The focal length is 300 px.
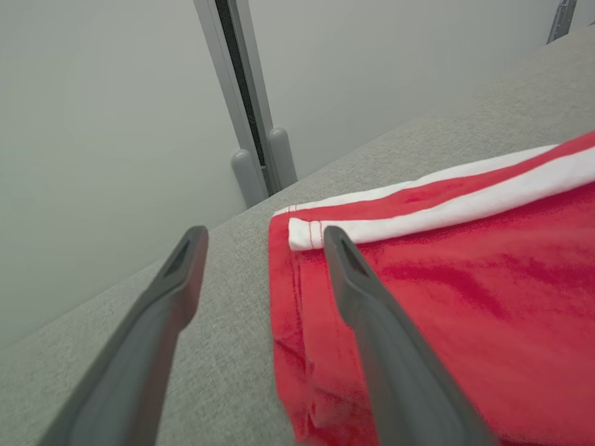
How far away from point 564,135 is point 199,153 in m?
0.474

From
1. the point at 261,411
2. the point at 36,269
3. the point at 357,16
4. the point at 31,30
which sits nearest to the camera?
the point at 261,411

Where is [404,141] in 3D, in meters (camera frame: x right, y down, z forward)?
(0.091, -0.070, 0.265)

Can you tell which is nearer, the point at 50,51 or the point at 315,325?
the point at 315,325

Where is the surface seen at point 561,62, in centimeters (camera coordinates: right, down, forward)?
(27.2, -16.5, 32.0)

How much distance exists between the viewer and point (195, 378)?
13.7cm

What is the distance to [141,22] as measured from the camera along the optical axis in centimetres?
38.4

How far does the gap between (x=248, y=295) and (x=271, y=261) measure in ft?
0.083

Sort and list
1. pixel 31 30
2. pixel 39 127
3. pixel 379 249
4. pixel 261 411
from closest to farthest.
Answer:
pixel 261 411 < pixel 379 249 < pixel 31 30 < pixel 39 127

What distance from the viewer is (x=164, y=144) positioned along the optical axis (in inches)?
18.94

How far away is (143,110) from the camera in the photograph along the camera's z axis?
1.438ft

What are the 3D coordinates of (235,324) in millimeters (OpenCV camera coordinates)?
(-33, 55, 157)

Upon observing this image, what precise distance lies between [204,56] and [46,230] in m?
0.370

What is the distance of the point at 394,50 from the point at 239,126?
38.7 cm

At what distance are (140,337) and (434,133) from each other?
0.883ft

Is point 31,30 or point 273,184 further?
point 273,184

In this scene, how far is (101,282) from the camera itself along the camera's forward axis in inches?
20.59

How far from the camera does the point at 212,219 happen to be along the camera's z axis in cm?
59.1

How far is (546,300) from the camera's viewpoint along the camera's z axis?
12.6cm

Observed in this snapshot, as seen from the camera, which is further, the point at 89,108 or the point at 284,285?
the point at 89,108

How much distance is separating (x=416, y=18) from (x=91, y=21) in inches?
24.15

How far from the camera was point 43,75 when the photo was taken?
1.147ft

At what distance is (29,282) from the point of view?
454mm
